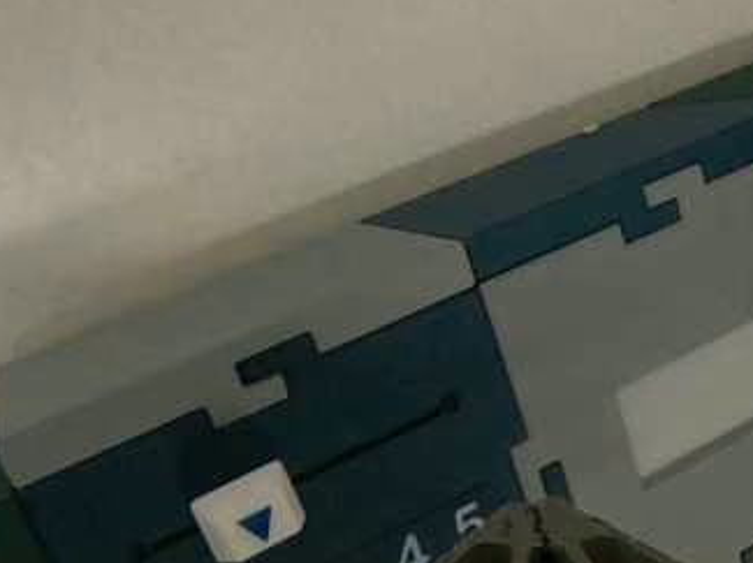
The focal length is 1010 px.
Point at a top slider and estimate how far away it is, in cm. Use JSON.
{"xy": [246, 513], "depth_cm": 19.9}
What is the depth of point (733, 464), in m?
0.254
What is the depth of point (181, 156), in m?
0.269
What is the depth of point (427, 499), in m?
0.218
